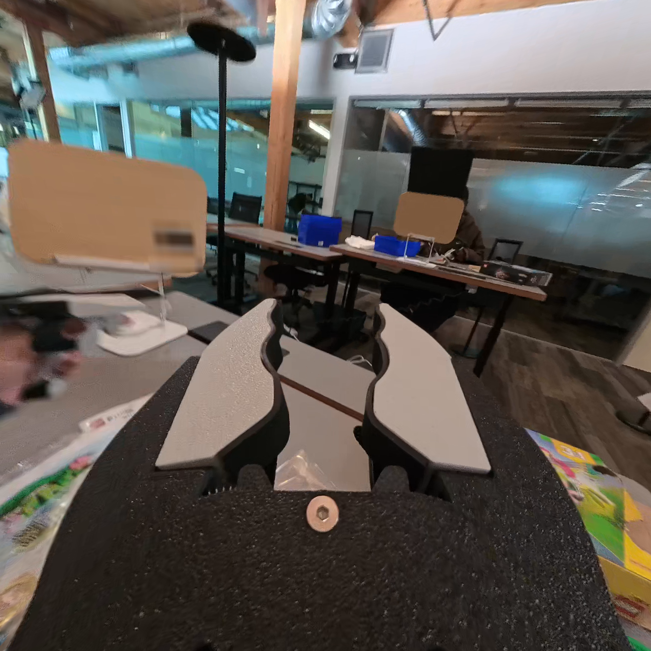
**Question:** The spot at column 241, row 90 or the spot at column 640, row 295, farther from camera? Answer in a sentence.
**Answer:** Of the spot at column 241, row 90 and the spot at column 640, row 295, the more distant from the viewpoint is the spot at column 241, row 90.

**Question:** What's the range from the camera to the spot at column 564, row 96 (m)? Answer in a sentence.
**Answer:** The spot at column 564, row 96 is at a depth of 2.62 m.

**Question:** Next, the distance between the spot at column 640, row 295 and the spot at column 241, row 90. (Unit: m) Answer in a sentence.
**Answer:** A string stretched from the spot at column 640, row 295 to the spot at column 241, row 90 would measure 5.63 m.

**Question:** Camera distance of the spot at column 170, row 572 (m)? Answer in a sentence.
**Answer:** Measured from the camera, the spot at column 170, row 572 is 0.04 m away.

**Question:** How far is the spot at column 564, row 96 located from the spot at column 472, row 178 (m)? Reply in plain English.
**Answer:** Straight-line distance, the spot at column 564, row 96 to the spot at column 472, row 178: 0.94 m.

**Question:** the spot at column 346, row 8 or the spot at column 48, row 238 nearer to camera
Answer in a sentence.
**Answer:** Looking at the spot at column 346, row 8 and the spot at column 48, row 238, what sits nearer the lens is the spot at column 48, row 238.

